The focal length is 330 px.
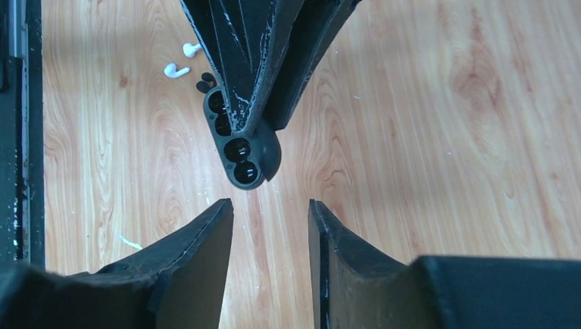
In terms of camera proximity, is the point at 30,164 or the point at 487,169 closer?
the point at 487,169

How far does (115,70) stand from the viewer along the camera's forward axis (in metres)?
0.427

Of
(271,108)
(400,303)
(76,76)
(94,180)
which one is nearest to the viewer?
(400,303)

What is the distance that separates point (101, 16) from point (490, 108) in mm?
522

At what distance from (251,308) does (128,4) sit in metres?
0.434

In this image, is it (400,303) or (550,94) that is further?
(550,94)

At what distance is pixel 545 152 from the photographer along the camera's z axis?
376 millimetres

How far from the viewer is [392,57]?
408 mm

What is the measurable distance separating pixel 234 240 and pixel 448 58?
0.340 meters

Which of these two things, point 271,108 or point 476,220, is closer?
point 271,108

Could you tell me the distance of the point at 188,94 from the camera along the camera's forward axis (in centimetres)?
41.4

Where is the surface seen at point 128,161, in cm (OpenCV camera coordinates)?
(-20.5, -0.4, 40.3)

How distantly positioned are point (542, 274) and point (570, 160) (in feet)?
1.465

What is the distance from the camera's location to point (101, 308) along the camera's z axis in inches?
1.85

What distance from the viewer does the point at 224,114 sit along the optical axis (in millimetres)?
188

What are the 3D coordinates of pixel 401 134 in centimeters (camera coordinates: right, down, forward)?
(13.1, -3.5, 39.0)

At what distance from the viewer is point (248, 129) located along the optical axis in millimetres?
169

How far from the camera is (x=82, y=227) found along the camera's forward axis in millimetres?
390

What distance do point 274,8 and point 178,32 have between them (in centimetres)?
35.5

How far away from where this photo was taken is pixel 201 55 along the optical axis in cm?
42.3

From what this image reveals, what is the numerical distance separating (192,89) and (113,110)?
0.354ft

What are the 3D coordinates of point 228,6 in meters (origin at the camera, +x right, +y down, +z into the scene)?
(-0.028, -0.071, 0.146)

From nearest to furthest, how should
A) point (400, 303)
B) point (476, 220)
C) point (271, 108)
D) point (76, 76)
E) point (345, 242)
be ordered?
point (400, 303) → point (345, 242) → point (271, 108) → point (476, 220) → point (76, 76)
